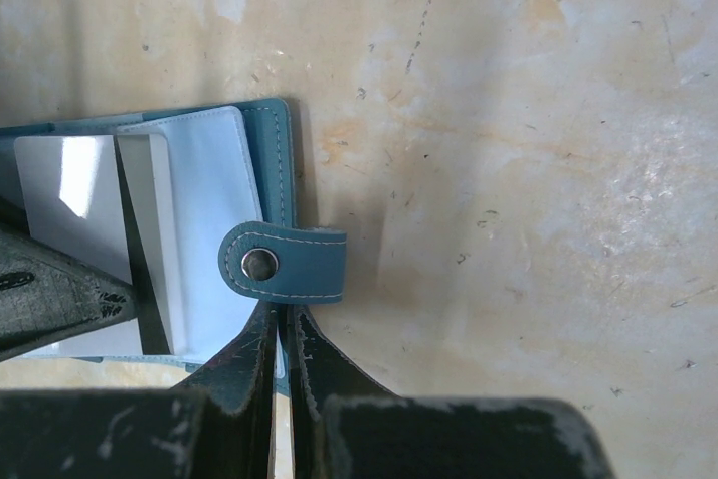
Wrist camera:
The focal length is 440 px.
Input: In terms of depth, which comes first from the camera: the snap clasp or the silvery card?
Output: the snap clasp
